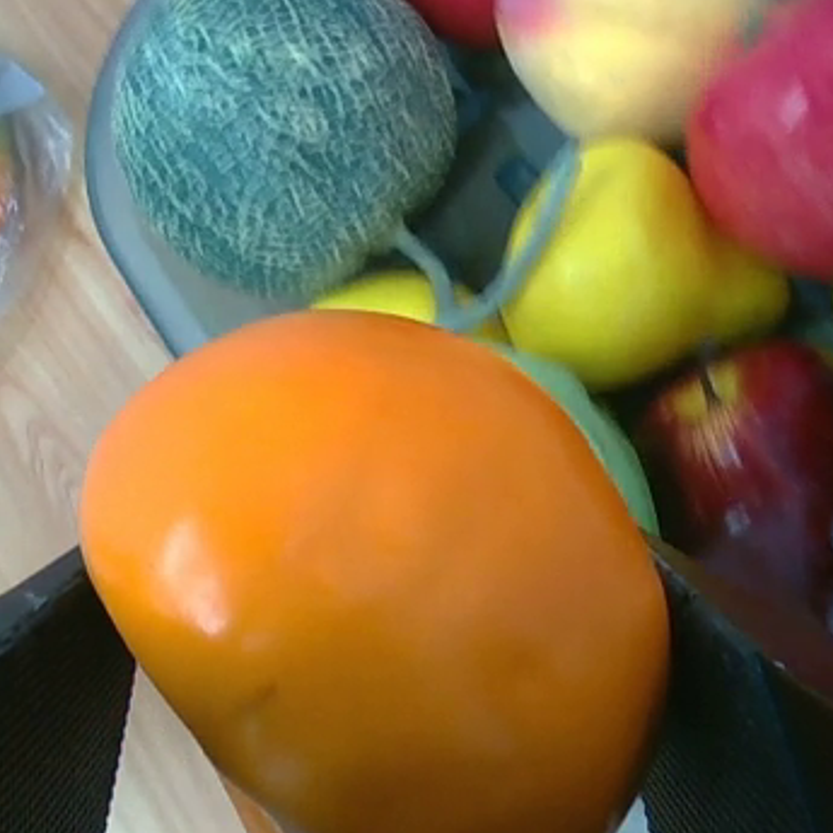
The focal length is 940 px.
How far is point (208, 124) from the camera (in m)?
0.283
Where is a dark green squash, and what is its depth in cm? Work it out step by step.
Position in the image: (286, 100)
Opposite edges: (163, 0), (395, 232)
Size in pixels = sqrt((395 - 163)^2 + (232 - 0)^2) = 328 px
Real size: about 10.3 cm
Distance from the camera = focal length * real size / size in pixels = 940 * 10.3 / 328 = 29.5 cm
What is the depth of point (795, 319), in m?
0.299
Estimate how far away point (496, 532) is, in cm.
9.5
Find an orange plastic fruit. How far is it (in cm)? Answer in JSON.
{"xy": [373, 563], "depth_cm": 9.0}
